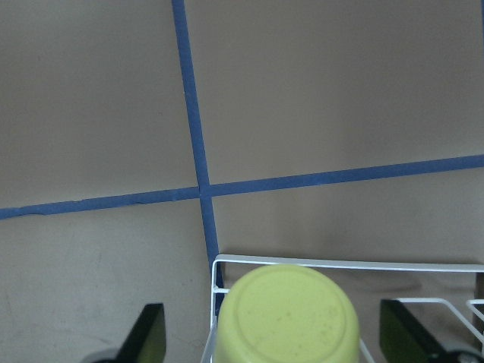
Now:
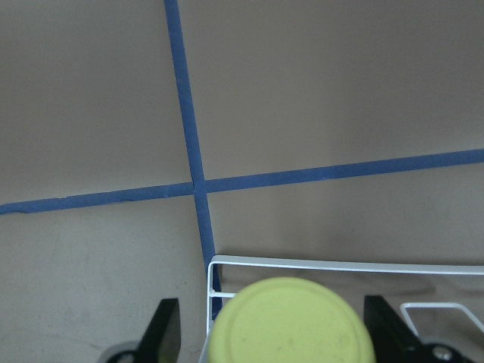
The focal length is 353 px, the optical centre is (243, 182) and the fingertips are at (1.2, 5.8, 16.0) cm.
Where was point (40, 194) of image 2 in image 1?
[57, 197]
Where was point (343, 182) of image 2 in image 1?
[336, 187]
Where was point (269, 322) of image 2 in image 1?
[270, 298]
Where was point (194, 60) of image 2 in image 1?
[201, 70]
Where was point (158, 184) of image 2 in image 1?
[167, 188]
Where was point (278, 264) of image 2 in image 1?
[277, 262]
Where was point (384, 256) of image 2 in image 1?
[374, 255]
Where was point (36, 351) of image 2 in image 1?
[49, 345]
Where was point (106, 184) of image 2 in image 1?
[119, 188]
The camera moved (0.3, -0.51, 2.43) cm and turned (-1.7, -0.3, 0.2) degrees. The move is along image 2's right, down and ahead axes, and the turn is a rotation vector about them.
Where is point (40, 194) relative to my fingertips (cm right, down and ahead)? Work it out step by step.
Match in image 1: (57, 197)
Lens distortion: small
Corrected for the turn = (57, 197) rotated by (1.7, 0.3, -0.2) degrees = (60, 187)
Shift in x = 60 - 40 = 20 px
Pixels from centre = 60 - 243 = -183 px
Depth = (focal length * move right - pixels from centre * move ahead) / shift = (353 * 0.3 - (-183) * 2.43) / 20 = (105.9 - (-444.69)) / 20 = 550.59 / 20 = 27.5 cm
Right of the camera = (x - centre x) * depth / focal length = (40 - 243) * 27.5 / 353 = -15.8 cm
Down from the camera = (y - centre y) * depth / focal length = (194 - 182) * 27.5 / 353 = 0.9 cm
From the fingertips = (right, down, depth) - fingertips = (-15.8, 0.9, 27.5) - (1.2, 5.8, 16.0) = (-17.0, -4.9, 11.5) cm
Is that point where the fingertips would close? no
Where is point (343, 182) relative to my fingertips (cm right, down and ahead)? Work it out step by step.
Match in image 1: (336, 187)
Lens distortion: small
Corrected for the turn = (336, 187) rotated by (1.7, 0.3, -0.2) degrees = (338, 176)
Shift in y = 176 - 182 = -6 px, too small to triangulate
Depth ~ 26.3 cm
Right of the camera = (x - centre x) * depth / focal length = (343 - 243) * 26.3 / 353 = 7.5 cm
Down from the camera = (y - centre y) * depth / focal length = (182 - 182) * 26.3 / 353 = 0.0 cm
From the fingertips = (right, down, depth) - fingertips = (7.5, 0.0, 26.3) - (1.2, 5.8, 16.0) = (6.3, -5.8, 10.3) cm
Is that point where the fingertips would close? no
